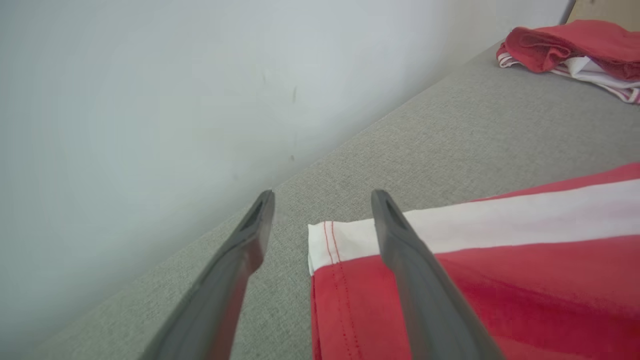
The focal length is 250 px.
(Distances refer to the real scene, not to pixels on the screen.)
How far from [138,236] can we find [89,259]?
0.058 m

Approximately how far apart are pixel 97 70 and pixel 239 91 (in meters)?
0.135

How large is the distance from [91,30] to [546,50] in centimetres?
54.2

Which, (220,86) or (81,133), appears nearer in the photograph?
(81,133)

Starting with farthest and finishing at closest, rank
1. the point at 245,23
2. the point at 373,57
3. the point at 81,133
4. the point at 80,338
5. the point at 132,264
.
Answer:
1. the point at 373,57
2. the point at 132,264
3. the point at 245,23
4. the point at 81,133
5. the point at 80,338

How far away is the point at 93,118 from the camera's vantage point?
0.730 ft

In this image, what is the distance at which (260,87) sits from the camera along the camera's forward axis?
30.8 cm

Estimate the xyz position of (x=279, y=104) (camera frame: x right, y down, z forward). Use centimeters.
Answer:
(-5.4, -12.0, 33.6)

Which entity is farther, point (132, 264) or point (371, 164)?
point (132, 264)

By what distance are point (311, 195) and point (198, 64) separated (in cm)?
18.6

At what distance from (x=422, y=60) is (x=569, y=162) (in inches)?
13.78

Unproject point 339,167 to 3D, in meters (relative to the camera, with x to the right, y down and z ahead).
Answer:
(0.022, -0.025, 0.259)

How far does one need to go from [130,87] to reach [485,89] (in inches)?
16.69

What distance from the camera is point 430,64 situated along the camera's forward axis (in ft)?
1.620

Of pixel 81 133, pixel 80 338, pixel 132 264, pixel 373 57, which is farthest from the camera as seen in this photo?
pixel 373 57

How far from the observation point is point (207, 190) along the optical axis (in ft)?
1.105

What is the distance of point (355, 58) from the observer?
37.3 centimetres

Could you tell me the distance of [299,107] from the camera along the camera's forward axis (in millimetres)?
358

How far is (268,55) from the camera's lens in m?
0.293

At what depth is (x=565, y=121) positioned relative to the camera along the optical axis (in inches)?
9.97

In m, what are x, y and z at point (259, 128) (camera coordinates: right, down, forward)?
(-0.082, -0.086, 0.338)

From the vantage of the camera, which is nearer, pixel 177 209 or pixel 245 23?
pixel 245 23

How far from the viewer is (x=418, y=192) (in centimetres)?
21.2
